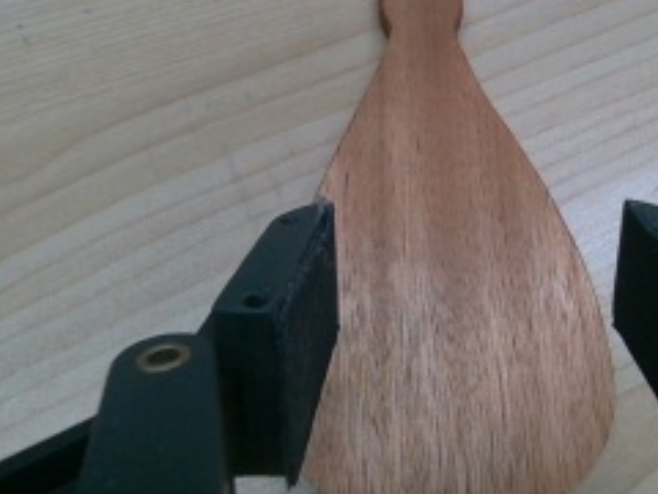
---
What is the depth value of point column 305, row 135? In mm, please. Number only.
166
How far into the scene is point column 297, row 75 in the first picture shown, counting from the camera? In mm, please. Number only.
174
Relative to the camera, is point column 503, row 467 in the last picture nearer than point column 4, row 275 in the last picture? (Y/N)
Y
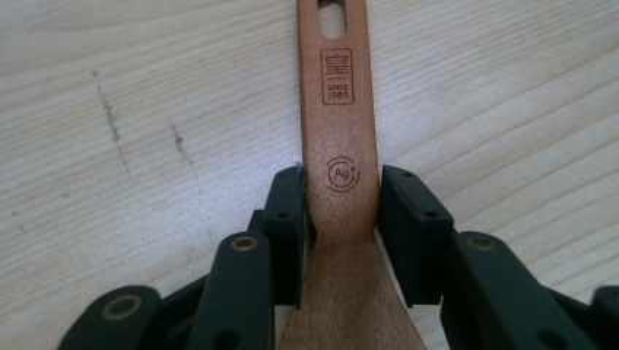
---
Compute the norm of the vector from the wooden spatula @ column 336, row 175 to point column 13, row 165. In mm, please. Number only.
120
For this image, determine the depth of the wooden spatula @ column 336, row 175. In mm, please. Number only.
90
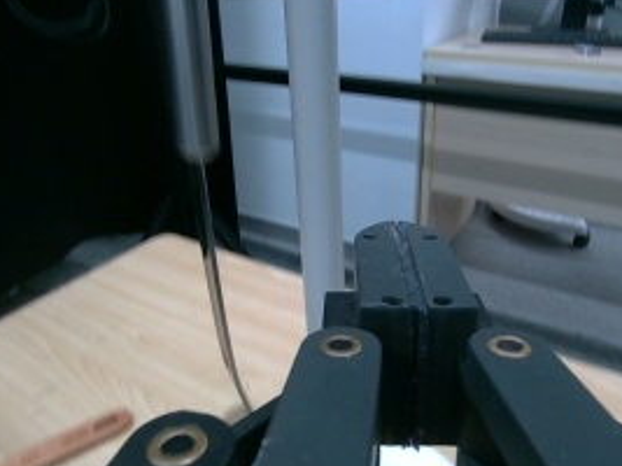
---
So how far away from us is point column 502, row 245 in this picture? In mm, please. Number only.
1808
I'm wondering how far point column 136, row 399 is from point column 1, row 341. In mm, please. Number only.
197
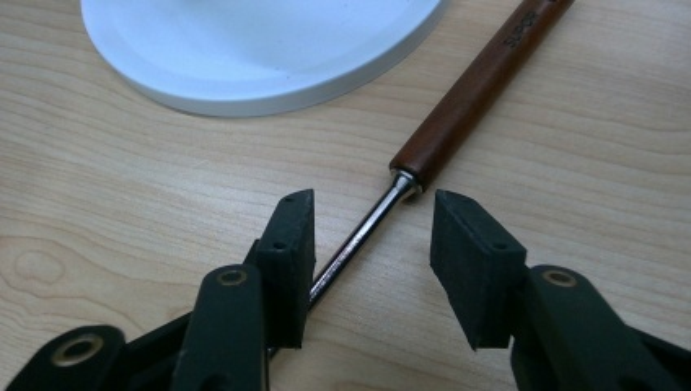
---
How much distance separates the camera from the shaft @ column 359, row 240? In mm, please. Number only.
123
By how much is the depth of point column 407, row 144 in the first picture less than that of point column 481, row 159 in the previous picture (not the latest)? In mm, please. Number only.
1263
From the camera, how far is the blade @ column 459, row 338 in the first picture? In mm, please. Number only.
134
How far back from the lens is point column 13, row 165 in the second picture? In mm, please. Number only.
116
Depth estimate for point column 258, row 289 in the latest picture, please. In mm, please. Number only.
66
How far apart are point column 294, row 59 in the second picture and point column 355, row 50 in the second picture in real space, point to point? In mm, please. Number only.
32
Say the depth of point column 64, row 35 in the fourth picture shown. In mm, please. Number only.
199
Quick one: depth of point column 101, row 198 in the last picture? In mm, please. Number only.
156
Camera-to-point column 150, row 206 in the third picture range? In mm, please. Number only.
1848
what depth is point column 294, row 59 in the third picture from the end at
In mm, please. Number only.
119
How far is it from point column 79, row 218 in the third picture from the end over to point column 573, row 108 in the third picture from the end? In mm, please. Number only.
186
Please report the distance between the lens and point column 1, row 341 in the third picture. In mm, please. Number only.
568
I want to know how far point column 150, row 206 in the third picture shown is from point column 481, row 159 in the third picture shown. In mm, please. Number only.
1144
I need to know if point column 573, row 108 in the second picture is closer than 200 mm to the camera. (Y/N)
Y
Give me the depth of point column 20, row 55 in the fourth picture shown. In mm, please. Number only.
196
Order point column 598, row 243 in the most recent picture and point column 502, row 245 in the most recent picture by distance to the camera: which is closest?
point column 502, row 245 in the most recent picture
